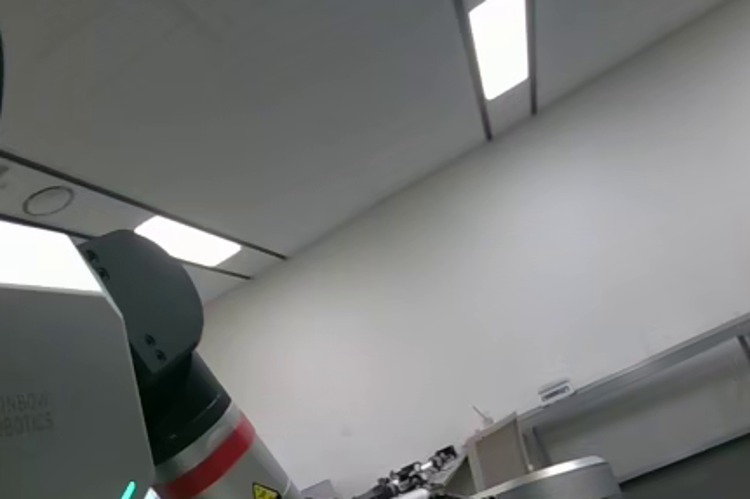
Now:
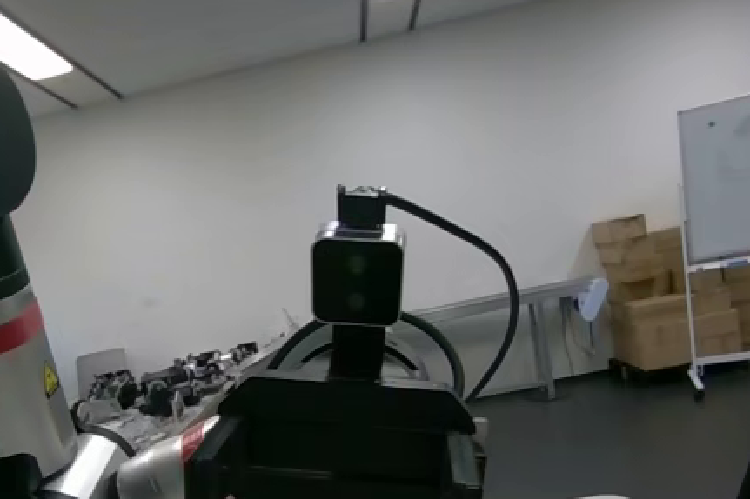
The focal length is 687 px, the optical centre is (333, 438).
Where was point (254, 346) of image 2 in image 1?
[453, 450]
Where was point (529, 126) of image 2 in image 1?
[684, 159]
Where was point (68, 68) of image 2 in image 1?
[238, 248]
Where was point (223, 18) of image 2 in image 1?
[358, 164]
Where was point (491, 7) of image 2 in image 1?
[610, 65]
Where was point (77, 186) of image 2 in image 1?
[263, 344]
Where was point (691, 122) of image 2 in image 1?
out of view
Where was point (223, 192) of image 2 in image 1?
[391, 313]
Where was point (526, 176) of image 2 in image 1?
[695, 208]
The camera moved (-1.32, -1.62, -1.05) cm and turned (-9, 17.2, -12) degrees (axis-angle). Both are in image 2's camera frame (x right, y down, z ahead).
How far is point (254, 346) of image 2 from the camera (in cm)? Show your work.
Same point in image 1: (453, 450)
Lens distortion: small
Without the rotation = (453, 450) rotated by (9, -17.2, 12) degrees = (253, 345)
Disparity in x = 253 - 254 = -1 px, too small to triangulate
Estimated depth ~ 529.5 cm
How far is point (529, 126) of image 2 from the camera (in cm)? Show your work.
Same point in image 1: (684, 159)
Lens distortion: small
Without the rotation = (684, 159) rotated by (9, -17.2, 12) degrees = (525, 122)
Disparity in x = 525 - 529 = -4 px, too small to triangulate
Estimated depth ~ 484.4 cm
